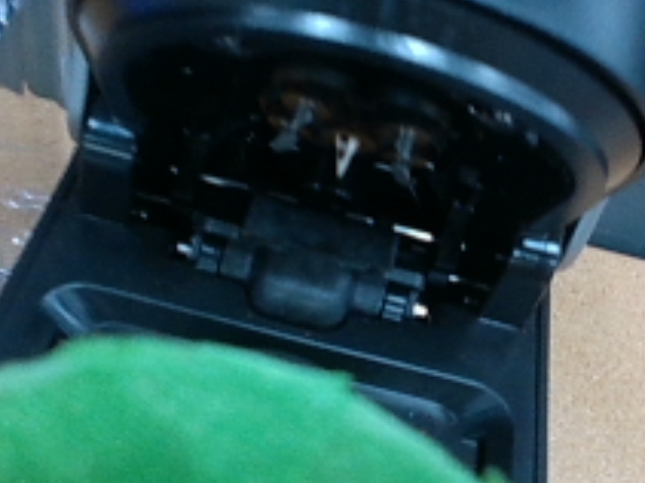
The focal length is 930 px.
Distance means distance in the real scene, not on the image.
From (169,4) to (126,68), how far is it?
27 millimetres

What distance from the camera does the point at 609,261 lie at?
609 millimetres

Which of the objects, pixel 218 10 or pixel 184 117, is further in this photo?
pixel 184 117

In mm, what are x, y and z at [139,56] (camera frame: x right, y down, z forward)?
(-30, -30, 153)

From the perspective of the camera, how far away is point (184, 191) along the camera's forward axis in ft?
0.726

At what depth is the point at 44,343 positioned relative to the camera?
19.8 centimetres

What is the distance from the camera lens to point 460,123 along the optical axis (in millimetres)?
165

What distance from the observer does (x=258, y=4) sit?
127 mm

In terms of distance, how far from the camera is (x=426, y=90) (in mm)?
157

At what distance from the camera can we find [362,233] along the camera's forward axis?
19.0 cm

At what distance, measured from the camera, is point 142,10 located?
14.0 cm

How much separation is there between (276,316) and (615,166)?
0.279 feet

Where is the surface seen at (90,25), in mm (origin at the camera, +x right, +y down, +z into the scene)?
(-38, -36, 156)

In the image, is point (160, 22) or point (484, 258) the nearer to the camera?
point (160, 22)

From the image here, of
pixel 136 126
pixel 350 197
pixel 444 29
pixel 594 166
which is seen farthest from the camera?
pixel 350 197

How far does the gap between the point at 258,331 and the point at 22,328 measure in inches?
1.87

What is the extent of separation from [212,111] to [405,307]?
0.203ft

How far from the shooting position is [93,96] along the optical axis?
0.663 feet

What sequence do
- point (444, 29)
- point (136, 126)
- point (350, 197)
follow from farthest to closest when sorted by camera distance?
point (350, 197), point (136, 126), point (444, 29)

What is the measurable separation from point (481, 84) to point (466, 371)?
0.096 metres

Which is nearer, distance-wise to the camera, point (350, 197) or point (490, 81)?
point (490, 81)

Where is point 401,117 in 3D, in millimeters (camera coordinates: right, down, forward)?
(14, -21, 159)

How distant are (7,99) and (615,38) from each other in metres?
0.176
